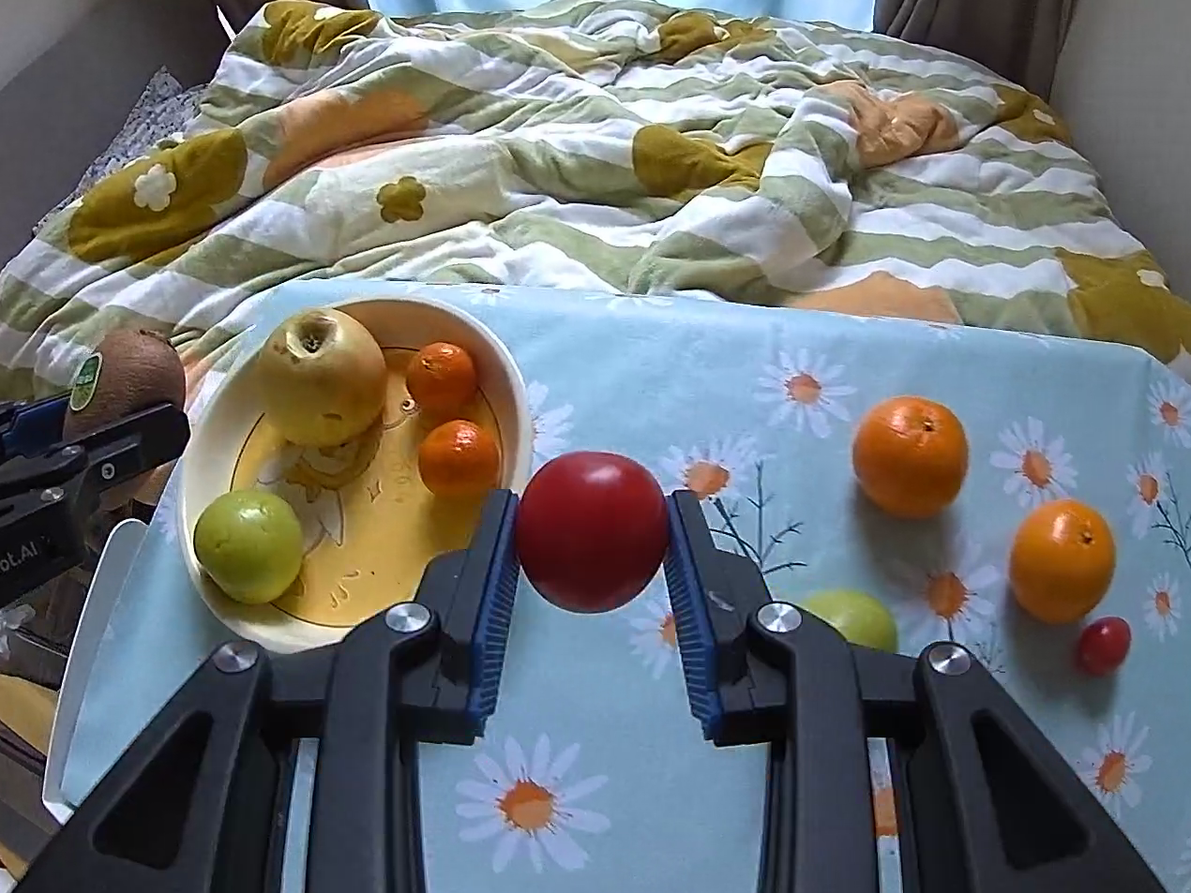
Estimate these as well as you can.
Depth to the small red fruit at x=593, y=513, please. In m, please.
~0.104 m

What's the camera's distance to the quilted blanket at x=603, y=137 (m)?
~0.683 m

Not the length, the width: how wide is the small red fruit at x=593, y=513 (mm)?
~29 mm

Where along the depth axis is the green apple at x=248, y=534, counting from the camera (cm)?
~21.1 cm

